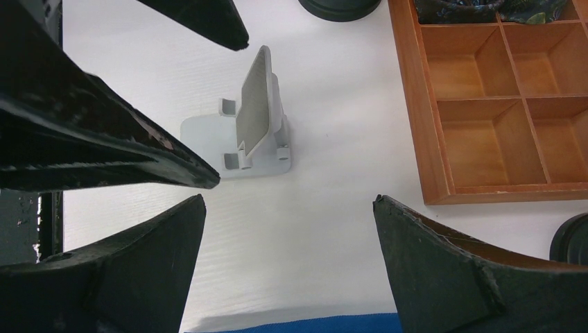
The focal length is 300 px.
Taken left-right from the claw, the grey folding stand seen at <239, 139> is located 0.04 meters left.
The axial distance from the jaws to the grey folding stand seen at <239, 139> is 0.10 meters.
